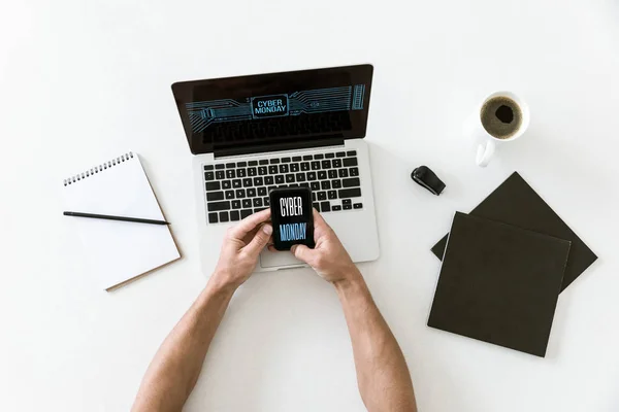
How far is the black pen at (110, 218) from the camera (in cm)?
109.8
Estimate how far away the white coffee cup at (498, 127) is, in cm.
104.3
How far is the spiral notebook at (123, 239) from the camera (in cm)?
110.7
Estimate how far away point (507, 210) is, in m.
1.083
